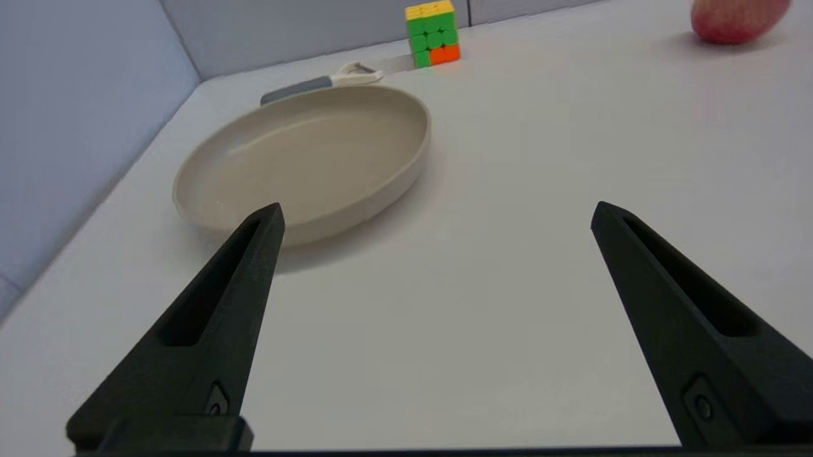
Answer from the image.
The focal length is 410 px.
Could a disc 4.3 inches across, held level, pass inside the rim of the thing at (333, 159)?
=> yes
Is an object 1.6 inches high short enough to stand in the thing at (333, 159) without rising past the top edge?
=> no
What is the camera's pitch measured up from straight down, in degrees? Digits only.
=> 49
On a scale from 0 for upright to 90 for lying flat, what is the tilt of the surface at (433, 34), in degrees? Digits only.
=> 1
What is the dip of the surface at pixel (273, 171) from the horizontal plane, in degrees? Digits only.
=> 1
